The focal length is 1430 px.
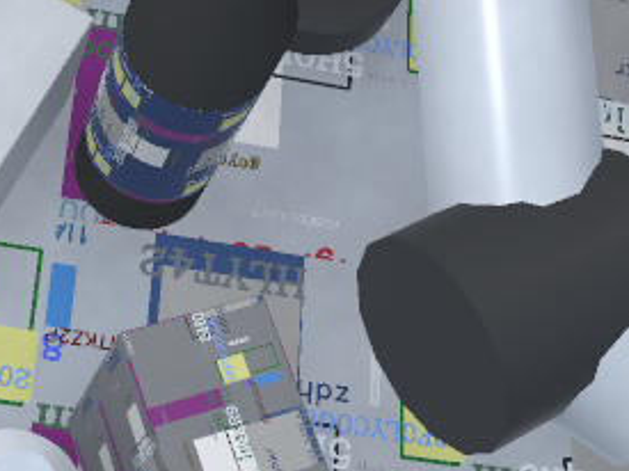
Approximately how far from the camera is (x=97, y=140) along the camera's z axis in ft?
2.43

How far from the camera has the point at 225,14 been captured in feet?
2.01

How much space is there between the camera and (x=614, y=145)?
0.92 m

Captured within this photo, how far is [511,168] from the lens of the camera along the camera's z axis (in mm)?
580

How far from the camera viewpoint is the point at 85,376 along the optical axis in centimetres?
75.8
